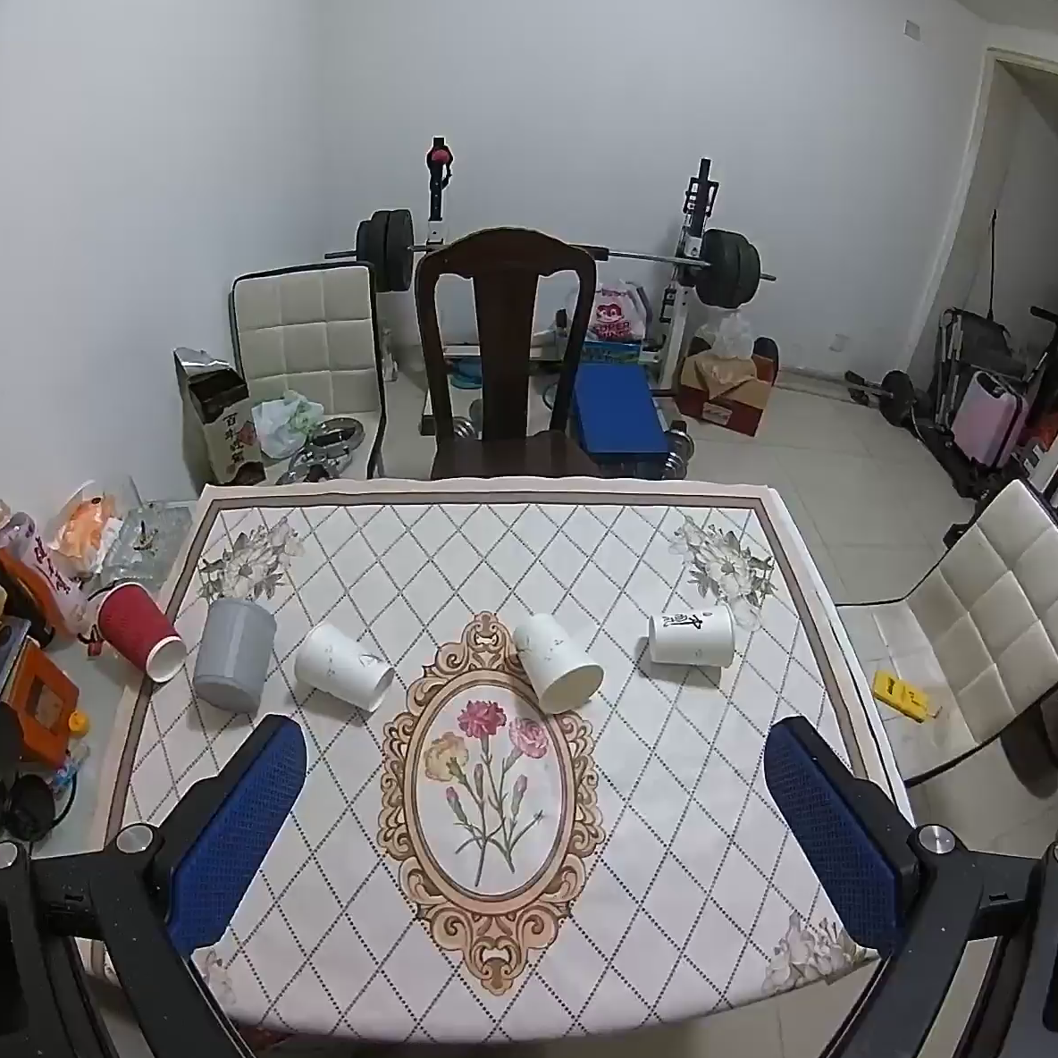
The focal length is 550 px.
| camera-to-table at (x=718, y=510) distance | 79.5 cm |
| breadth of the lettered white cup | 6.2 cm |
